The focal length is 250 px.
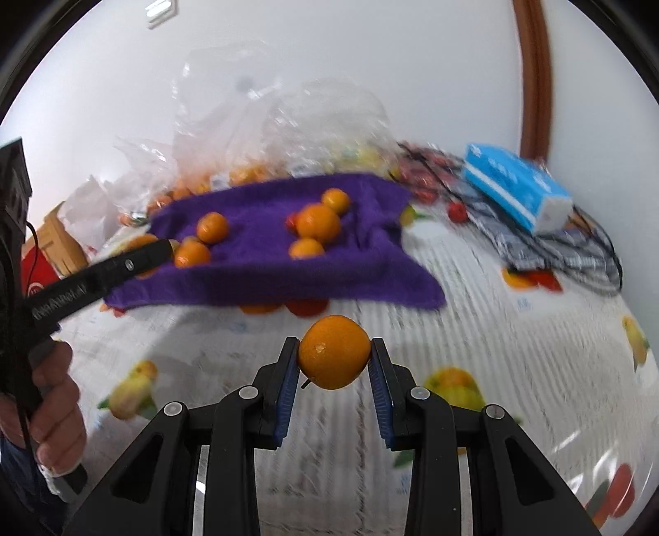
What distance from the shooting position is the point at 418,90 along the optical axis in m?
0.381

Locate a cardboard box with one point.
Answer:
(54, 239)

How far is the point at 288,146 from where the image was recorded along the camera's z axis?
0.343 metres

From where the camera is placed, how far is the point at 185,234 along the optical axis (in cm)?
33.2

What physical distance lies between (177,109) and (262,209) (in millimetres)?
200

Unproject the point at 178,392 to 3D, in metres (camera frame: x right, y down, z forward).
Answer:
(-0.119, 0.085, 0.153)

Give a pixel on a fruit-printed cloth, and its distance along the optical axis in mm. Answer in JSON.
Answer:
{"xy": [515, 330], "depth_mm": 161}

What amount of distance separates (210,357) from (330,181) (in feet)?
0.906

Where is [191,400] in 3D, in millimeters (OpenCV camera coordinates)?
(-104, 87, 149)

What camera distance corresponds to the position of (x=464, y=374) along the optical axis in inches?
5.76

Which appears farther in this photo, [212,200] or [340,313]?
[212,200]

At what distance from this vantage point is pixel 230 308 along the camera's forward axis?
0.712 feet

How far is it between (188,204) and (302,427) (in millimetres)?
387

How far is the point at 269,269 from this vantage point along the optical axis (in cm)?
19.6

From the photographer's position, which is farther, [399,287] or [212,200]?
[212,200]

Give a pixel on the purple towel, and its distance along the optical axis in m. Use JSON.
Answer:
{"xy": [371, 256], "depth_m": 0.186}

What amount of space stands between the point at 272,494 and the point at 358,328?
10.7 centimetres

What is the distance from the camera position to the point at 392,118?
42.9cm

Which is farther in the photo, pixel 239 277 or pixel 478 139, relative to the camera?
pixel 478 139

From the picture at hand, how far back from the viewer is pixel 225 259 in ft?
0.877
